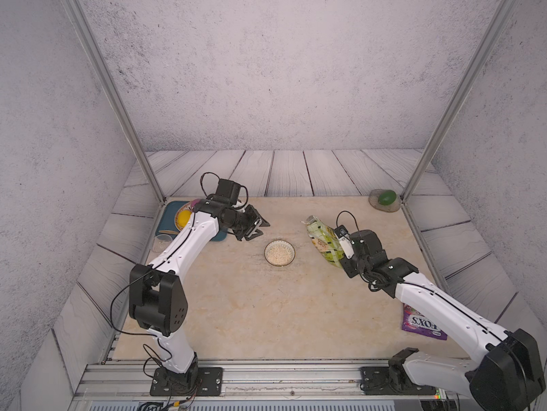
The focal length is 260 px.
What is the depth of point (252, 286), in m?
0.945
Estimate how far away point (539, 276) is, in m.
0.652
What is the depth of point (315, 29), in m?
0.767
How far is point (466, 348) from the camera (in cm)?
44.7
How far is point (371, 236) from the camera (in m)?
0.620
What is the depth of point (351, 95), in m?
0.911
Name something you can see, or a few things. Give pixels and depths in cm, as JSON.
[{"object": "aluminium base rail", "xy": [247, 386], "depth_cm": 74.0}, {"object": "grey stone dish", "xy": [373, 197], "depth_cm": 122.0}, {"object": "green toy avocado", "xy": [386, 197], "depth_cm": 117.1}]
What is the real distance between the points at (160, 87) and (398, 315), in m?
1.125
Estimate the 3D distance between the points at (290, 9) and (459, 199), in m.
0.840
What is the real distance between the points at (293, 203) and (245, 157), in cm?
31.3
